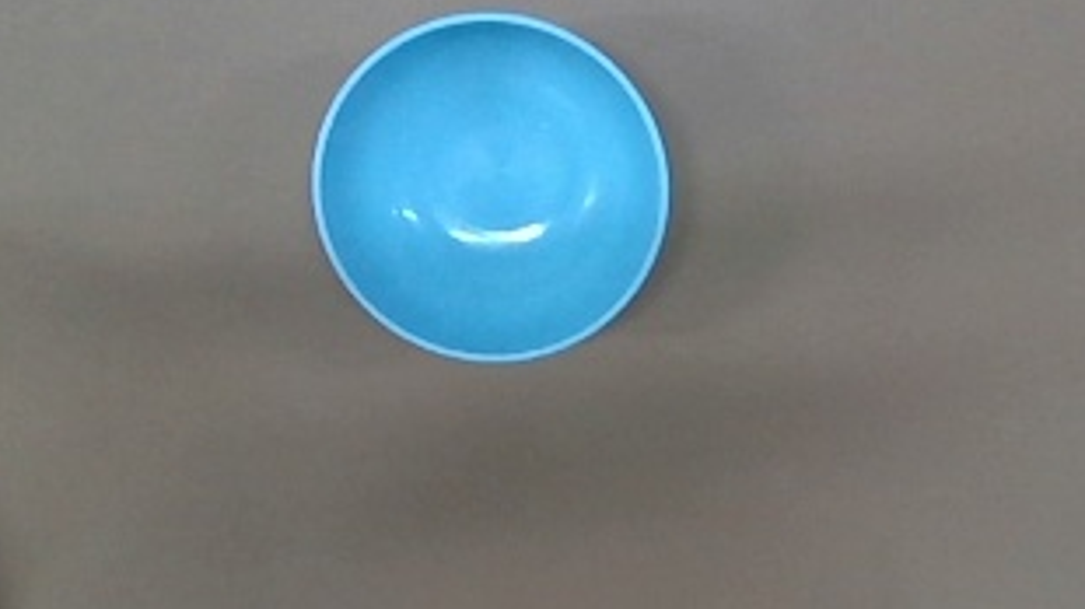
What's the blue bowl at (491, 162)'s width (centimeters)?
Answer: 13.5 centimeters
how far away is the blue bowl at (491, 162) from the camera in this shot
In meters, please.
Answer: 0.549 meters
